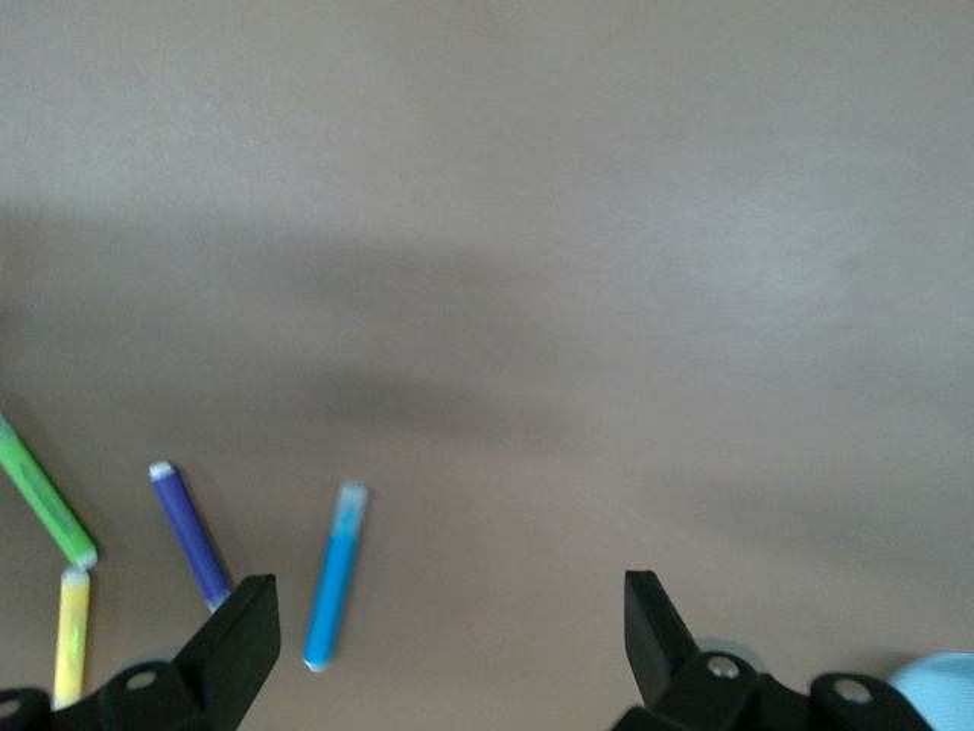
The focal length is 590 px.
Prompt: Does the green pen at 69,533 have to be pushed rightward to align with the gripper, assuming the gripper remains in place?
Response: Yep

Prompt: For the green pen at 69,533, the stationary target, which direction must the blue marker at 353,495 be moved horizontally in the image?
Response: left

